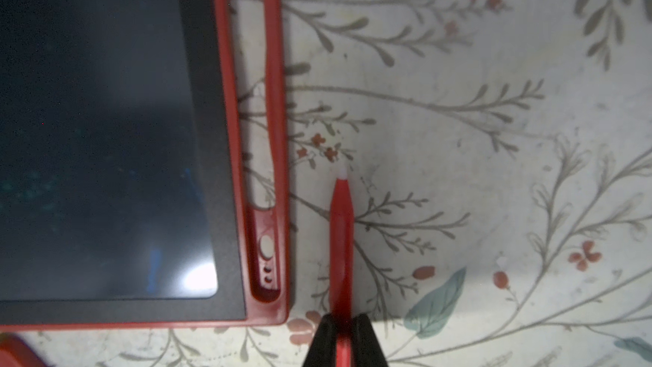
TCP correction for the red tablet at (133, 230): left 7.1 cm; up 3.9 cm
the red stylus at (340, 208) approach depth from the fingertips: 0.9 cm
the red stylus at (340, 208) side-to-side offset from the jaws: left 0.3 cm
depth at the red tablet at (133, 230): 8.2 cm
